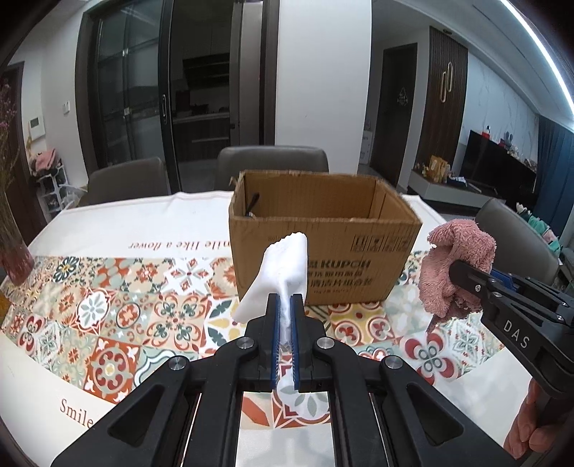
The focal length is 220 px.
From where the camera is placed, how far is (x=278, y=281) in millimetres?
132

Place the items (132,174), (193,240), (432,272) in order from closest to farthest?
(432,272), (193,240), (132,174)

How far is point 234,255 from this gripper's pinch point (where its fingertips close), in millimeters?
135

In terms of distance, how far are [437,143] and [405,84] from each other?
0.954 metres

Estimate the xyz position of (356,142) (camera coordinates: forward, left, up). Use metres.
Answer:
(1.336, -0.489, 0.696)

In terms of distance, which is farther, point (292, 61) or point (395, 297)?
point (292, 61)

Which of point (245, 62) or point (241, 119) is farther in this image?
point (241, 119)

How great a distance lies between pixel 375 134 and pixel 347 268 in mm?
3675

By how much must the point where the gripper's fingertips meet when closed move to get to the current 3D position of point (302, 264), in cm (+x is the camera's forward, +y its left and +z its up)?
(1.1, -1.2, 2.2)

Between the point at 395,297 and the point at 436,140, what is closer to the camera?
the point at 395,297

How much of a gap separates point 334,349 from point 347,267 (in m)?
0.205

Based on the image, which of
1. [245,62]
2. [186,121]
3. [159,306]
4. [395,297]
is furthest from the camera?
[186,121]

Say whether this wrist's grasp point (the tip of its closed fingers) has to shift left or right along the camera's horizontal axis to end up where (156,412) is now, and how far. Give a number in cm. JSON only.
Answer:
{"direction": "left", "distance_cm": 3.5}

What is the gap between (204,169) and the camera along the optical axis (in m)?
2.869

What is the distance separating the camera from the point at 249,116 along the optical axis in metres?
1.344

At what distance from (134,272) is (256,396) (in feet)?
1.053

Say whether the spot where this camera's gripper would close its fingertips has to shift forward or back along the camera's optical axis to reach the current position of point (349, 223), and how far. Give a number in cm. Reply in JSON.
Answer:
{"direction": "forward", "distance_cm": 9.7}

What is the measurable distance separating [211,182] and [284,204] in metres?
2.344

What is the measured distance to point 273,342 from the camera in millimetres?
79

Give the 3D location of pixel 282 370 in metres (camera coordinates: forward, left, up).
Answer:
(0.240, 0.003, -0.155)

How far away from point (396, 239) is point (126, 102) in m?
1.848

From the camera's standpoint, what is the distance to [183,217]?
0.517 meters

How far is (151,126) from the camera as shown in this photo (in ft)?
4.014

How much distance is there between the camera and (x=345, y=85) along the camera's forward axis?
109.2 centimetres

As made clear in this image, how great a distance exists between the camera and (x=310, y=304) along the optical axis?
31.5cm

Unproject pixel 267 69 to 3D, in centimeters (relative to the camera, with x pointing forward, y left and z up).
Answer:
(101.4, 10.1, 104.3)

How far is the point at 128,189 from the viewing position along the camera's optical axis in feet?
2.028
